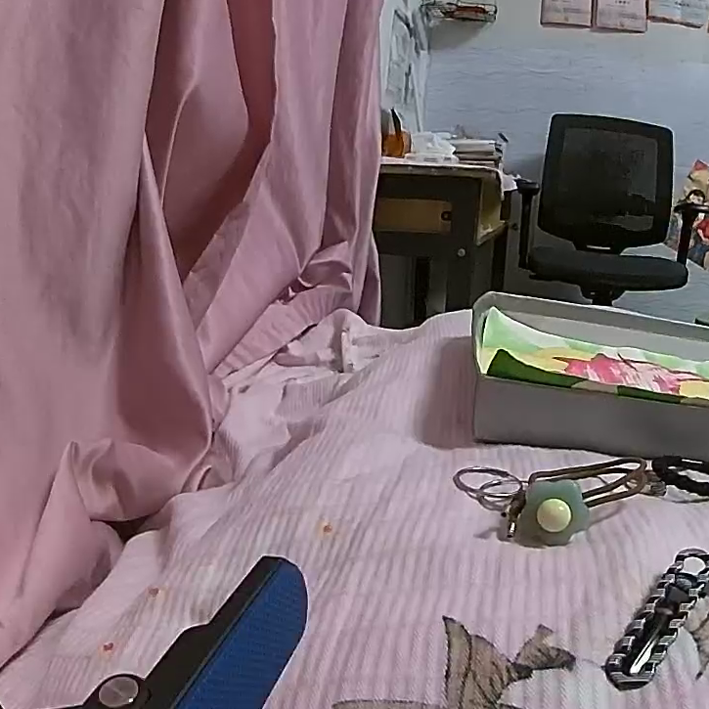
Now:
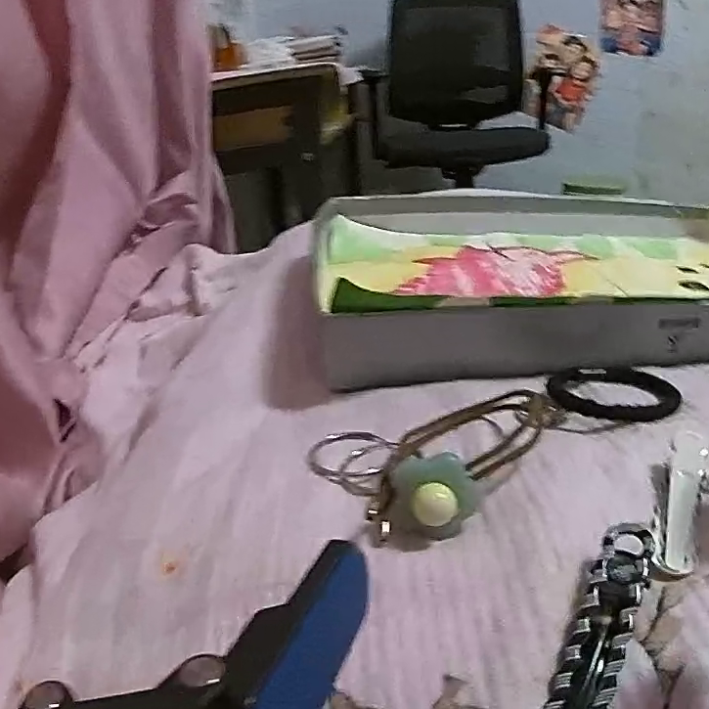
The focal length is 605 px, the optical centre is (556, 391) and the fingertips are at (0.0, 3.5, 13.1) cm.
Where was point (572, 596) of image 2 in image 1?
[645, 593]
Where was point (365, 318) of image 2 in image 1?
[514, 385]
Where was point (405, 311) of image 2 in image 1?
[548, 386]
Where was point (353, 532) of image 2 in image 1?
[484, 530]
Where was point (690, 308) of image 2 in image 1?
out of view
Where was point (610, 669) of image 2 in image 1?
[663, 641]
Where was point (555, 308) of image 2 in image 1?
[669, 405]
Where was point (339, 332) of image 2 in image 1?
[491, 394]
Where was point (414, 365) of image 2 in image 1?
[547, 432]
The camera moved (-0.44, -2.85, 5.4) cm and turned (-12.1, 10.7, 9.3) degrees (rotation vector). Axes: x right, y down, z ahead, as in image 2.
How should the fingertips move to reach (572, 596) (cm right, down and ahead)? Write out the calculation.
Match in image 1: (645, 593)
Lens distortion: small
With the camera's turn undone = (645, 593) rotated by (12.1, -10.7, -9.3) degrees = (550, 450)
Disparity in y = 450 − 596 = -146 px
Pixels from centre = 450 − 391 = 59 px
Depth = (focal length × move down − pixels from centre × move ahead) ÷ disparity = (605 × (-2.85) − 59 × 5.4) ÷ (-146) = (-1724.25 − 318.6) ÷ (-146) = -2042.85 ÷ (-146) = 14.0 cm
Right of the camera ≈ 0.4 cm
Down from the camera ≈ 4.9 cm
From the fingertips = (right, down, depth) − fingertips = (0.4, 4.9, 14.0) − (0.0, 3.5, 13.1) = (0.4, 1.4, 0.9) cm
Between the fingers? maybe
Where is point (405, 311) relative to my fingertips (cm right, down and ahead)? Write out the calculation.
Match in image 1: (548, 386)
Lens distortion: small
With the camera's turn undone = (548, 386) rotated by (12.1, -10.7, -9.3) degrees = (420, 266)
Disparity in y = 266 − 311 = -45 px
Pixels from centre = 266 − 391 = -125 px
Depth = (focal length × move down − pixels from centre × move ahead) ÷ disparity = (605 × (-2.85) − (-125) × 5.4) ÷ (-45) = (-1724.25 − (-675)) ÷ (-45) = -1049.25 ÷ (-45) = 23.3 cm
Right of the camera ≈ -6.1 cm
Down from the camera ≈ -3.2 cm
From the fingertips = (right, down, depth) − fingertips = (-6.1, -3.2, 23.3) − (0.0, 3.5, 13.1) = (-6.1, -6.7, 10.2) cm
Between the fingers? no
